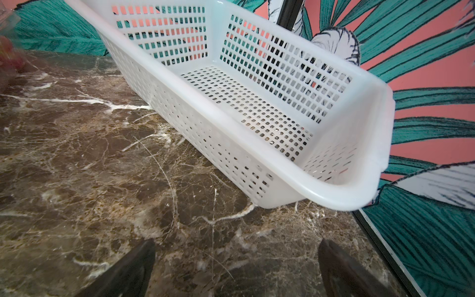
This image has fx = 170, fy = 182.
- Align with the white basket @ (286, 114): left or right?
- Right.
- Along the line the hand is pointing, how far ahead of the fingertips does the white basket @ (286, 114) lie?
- 25.2 centimeters.
